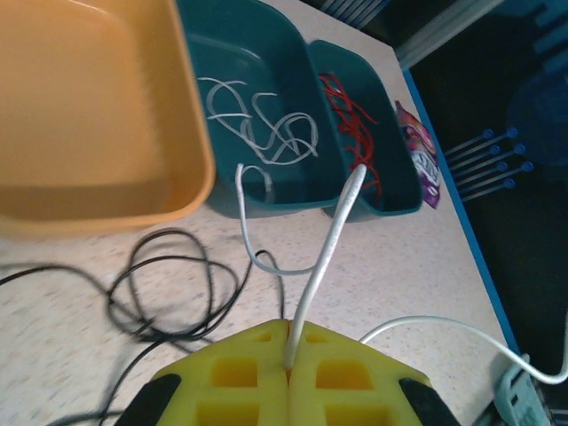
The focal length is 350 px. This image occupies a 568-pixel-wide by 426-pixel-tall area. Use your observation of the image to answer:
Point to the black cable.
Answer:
[169,293]

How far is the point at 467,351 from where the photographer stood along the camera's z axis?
53.5 centimetres

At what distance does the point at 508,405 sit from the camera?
0.525m

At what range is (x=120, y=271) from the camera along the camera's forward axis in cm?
26.3

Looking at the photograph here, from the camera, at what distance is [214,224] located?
0.329 metres

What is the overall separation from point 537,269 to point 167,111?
0.706 meters

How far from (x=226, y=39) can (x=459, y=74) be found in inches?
22.23

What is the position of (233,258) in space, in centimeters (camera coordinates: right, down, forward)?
(-4.8, 4.4, 33.0)

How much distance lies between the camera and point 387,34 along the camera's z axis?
2.440 ft

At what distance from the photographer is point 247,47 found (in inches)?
16.81

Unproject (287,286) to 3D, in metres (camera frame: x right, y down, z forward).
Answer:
(0.004, 0.076, 0.359)

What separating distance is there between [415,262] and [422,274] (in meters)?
0.021

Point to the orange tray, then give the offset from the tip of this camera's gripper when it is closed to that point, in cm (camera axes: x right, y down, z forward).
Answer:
[80,106], offset (-16.9, -12.1, 19.0)

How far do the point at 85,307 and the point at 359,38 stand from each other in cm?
67.1

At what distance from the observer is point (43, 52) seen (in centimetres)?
27.8

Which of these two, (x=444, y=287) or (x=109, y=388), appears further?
(x=444, y=287)

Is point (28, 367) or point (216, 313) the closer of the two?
point (28, 367)

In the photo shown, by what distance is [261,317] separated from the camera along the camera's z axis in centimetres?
32.6

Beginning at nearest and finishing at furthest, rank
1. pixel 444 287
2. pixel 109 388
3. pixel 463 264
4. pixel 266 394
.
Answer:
pixel 266 394 < pixel 109 388 < pixel 444 287 < pixel 463 264
